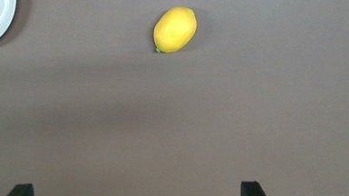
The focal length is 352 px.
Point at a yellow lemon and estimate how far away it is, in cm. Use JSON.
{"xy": [175, 29], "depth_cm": 58.6}
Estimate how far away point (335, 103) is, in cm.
65.5
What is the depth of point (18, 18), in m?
0.654
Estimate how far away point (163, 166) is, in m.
0.685
